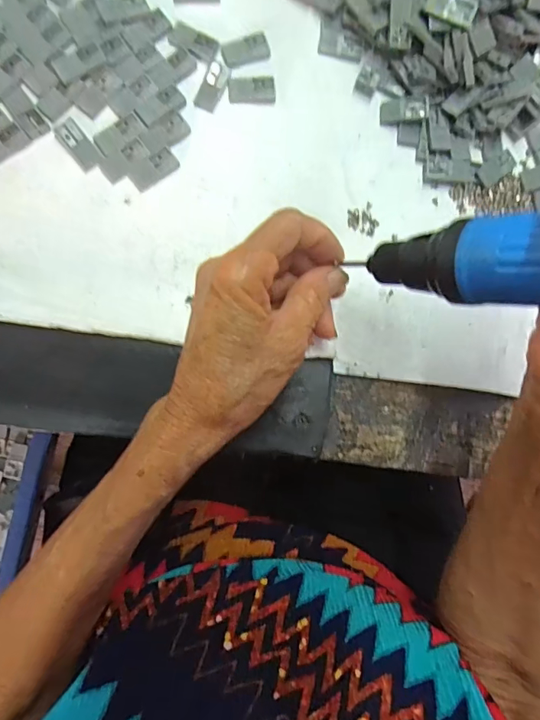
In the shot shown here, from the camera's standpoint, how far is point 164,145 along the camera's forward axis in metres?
0.269

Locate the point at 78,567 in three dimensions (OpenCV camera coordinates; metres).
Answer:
(-0.086, 0.093, 0.210)

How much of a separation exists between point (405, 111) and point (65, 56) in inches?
7.89

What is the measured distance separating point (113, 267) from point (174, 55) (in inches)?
5.15

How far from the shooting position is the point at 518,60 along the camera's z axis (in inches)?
11.47

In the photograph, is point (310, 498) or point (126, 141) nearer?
point (126, 141)

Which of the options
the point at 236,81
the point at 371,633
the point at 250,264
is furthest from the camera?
the point at 236,81

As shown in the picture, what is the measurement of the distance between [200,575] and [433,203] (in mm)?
269

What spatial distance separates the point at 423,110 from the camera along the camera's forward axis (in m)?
0.287

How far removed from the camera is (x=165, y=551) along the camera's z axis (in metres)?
0.315

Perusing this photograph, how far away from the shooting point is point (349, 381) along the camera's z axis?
28.1cm

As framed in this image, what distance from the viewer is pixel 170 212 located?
0.885 feet

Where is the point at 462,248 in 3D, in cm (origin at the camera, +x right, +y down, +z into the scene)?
(6.9, -4.0, 16.8)

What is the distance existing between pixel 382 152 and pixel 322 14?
92 mm

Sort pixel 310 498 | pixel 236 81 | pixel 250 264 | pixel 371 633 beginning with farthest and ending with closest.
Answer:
pixel 310 498 > pixel 236 81 > pixel 371 633 > pixel 250 264

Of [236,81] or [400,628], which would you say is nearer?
[400,628]

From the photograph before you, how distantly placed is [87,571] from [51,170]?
0.210 m

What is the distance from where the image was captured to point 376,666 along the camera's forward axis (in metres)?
0.227

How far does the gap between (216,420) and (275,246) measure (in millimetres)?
81

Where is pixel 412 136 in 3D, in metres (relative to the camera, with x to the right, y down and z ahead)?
(0.090, -0.141, 0.296)

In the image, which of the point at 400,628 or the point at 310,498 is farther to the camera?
the point at 310,498

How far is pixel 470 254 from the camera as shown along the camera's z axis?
16.5 centimetres

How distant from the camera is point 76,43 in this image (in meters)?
0.265
